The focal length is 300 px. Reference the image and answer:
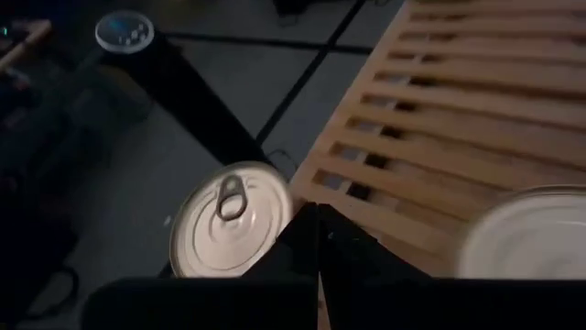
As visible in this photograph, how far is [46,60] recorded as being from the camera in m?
1.88

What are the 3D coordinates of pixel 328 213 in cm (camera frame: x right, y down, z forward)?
(1.1, 1.5, 9.7)

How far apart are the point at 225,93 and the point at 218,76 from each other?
0.841ft

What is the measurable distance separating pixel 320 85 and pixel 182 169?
1003mm

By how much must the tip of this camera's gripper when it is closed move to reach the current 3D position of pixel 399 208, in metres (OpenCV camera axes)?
(0.058, 0.007, 0.083)

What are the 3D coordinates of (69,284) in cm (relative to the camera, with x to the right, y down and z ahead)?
(-128.6, 66.5, 166.9)

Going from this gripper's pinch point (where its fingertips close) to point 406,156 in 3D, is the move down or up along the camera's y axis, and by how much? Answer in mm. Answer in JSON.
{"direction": "up", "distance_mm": 27}

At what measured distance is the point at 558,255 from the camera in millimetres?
147

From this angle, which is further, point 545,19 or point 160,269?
point 160,269

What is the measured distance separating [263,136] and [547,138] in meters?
1.62

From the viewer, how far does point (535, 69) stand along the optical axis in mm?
205

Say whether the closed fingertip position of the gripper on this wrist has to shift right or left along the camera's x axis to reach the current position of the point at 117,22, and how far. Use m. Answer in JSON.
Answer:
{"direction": "left", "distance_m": 0.414}

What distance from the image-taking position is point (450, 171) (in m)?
0.19

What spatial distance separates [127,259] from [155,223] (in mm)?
235

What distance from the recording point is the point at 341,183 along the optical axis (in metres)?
0.21

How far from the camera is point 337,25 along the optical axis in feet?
6.83

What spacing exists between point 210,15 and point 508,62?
332.5 centimetres

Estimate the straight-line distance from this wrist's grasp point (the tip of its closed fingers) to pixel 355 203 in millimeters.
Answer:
99

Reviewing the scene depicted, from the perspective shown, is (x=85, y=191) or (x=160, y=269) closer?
(x=160, y=269)

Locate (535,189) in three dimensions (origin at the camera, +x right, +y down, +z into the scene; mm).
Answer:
(135, 12, 165)

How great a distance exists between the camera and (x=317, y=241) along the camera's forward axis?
0.07m

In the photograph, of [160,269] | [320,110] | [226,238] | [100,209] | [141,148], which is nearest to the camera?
[226,238]

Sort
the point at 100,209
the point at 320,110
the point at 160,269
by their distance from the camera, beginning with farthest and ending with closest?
the point at 100,209
the point at 320,110
the point at 160,269

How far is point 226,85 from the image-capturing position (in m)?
2.20

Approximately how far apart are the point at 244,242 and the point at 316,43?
209.5cm

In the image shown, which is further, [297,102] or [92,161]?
[92,161]

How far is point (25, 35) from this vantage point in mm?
1731
